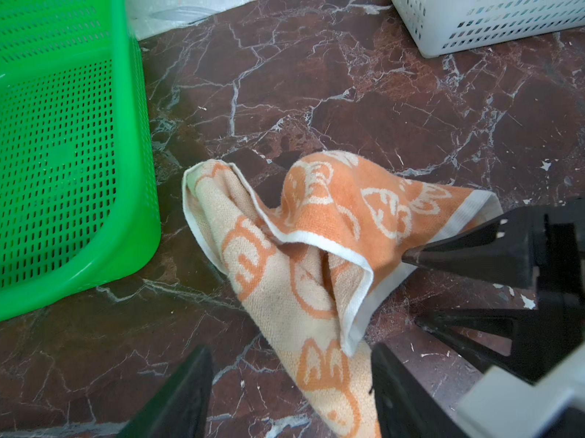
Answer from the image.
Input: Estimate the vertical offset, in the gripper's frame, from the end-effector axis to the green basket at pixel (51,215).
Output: 22 mm down
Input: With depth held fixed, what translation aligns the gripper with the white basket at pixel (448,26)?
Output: 173 mm right and 142 mm up
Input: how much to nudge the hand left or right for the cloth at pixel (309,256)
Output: 14 mm right
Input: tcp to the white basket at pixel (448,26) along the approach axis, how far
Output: About 263 mm
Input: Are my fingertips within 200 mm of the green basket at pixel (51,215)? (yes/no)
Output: No
